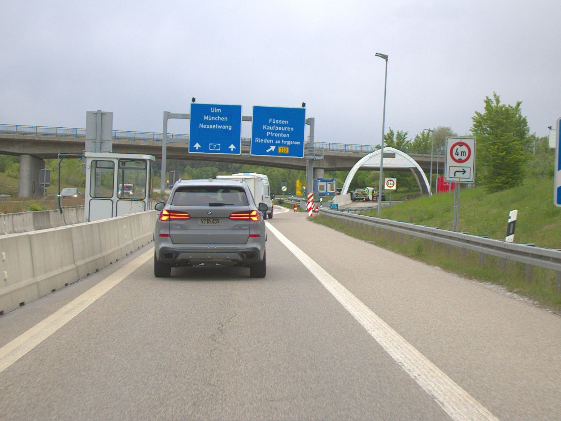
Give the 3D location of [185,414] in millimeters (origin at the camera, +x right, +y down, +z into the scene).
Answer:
(-657, 1399, 8313)

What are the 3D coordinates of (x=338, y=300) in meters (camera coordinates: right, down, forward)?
(0.83, 1.27, 17.13)

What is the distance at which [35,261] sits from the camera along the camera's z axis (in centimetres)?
1620

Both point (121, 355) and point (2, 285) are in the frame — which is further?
point (2, 285)

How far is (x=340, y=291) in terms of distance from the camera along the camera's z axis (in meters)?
18.7

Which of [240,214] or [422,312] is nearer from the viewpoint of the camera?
[422,312]

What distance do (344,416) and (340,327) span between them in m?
5.47

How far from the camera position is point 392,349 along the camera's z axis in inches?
466

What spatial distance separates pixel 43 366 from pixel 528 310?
781cm

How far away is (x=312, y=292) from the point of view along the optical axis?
725 inches

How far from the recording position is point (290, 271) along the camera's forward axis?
2303 centimetres

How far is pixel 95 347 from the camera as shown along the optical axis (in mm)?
11676

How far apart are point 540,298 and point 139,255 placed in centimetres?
1222

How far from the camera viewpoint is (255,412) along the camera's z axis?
8.33 m

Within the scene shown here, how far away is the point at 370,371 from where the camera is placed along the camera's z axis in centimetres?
1042

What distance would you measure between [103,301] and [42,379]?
22.1 ft

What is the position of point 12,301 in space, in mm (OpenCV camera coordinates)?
(-3252, 1094, 14525)

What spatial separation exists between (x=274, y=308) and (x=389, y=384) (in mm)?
6226

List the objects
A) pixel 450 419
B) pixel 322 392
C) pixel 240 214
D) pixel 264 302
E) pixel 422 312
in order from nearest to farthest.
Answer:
1. pixel 450 419
2. pixel 322 392
3. pixel 422 312
4. pixel 264 302
5. pixel 240 214

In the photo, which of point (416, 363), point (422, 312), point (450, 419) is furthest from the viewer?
point (422, 312)

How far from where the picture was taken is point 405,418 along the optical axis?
8.24m

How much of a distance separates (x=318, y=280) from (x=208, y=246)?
209 cm
